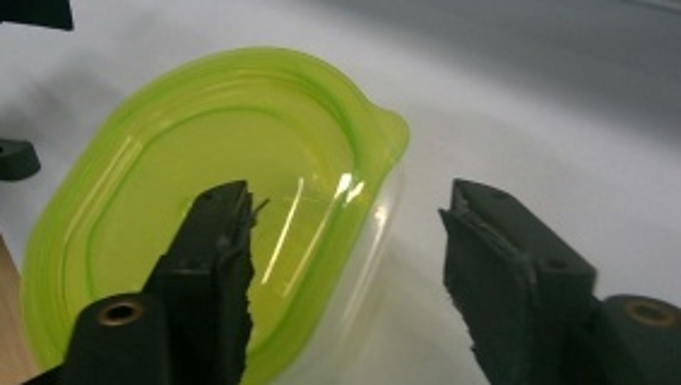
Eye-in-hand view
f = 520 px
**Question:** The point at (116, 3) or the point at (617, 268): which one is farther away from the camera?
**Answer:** point at (116, 3)

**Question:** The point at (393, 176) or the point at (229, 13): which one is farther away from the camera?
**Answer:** point at (229, 13)

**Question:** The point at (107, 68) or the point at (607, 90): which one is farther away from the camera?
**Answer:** point at (107, 68)

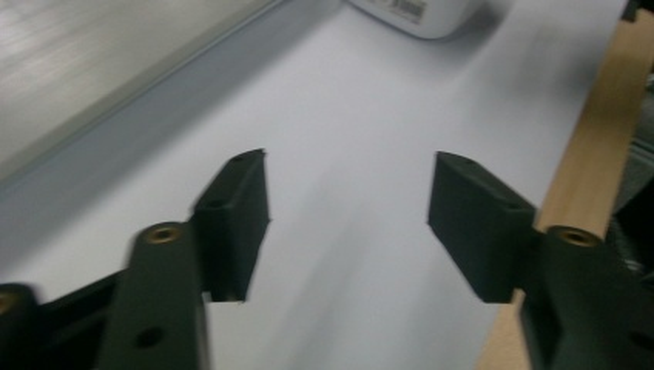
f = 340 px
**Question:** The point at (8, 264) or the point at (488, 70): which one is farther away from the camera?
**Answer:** point at (488, 70)

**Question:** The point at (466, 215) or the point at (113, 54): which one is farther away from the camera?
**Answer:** point at (113, 54)

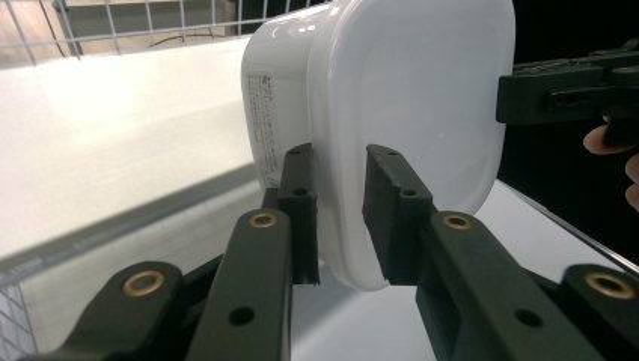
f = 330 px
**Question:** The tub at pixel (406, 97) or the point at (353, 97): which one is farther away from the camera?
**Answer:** tub at pixel (406, 97)

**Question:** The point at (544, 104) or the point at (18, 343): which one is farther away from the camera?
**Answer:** point at (18, 343)

